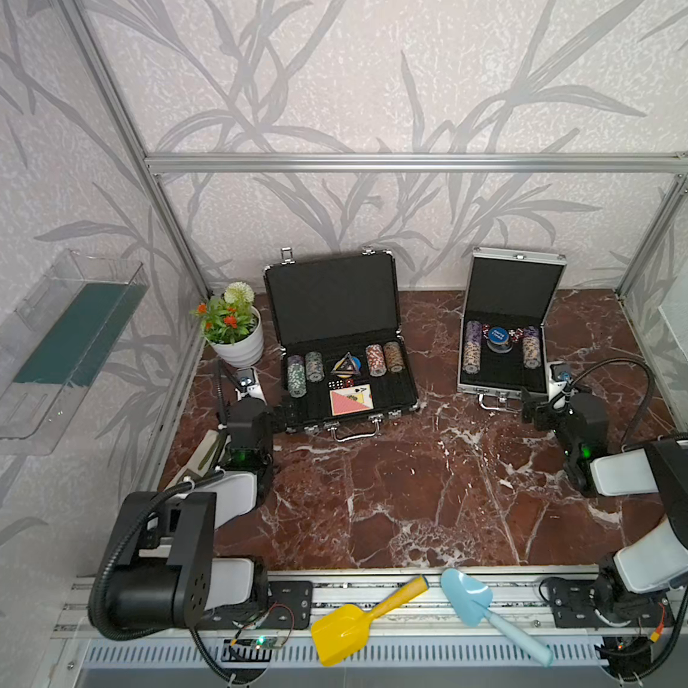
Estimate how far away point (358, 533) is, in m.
0.832
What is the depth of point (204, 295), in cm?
124.4
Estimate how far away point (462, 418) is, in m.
0.986
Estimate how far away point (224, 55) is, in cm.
81.7
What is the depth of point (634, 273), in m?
1.195
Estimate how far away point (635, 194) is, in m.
1.045
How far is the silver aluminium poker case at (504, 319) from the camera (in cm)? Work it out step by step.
Physical size ≈ 21.2 cm
Edges: (462, 313), (545, 325)
Size in pixels = sqrt((545 - 462)^2 + (325 - 313)^2) = 84 px
Focal length ≈ 440 px
Depth = focal length * physical size / size in pixels = 440 * 21.2 / 84 = 111.0 cm
